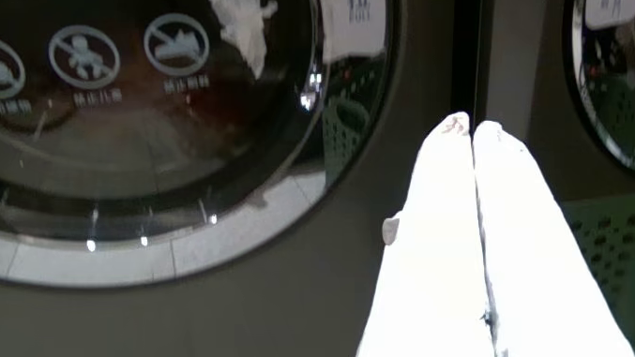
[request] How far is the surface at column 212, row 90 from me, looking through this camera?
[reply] 59.2 centimetres.
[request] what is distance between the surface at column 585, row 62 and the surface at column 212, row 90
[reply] 36.7 centimetres.
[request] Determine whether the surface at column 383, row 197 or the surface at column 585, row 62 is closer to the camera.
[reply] The surface at column 585, row 62.
